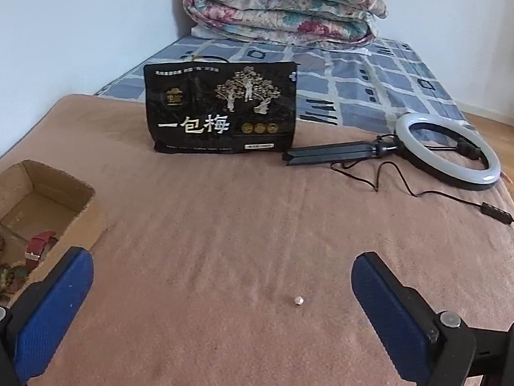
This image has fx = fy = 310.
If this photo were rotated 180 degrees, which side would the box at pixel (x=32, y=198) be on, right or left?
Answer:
right
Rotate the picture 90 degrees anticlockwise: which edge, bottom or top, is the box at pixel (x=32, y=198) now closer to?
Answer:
bottom
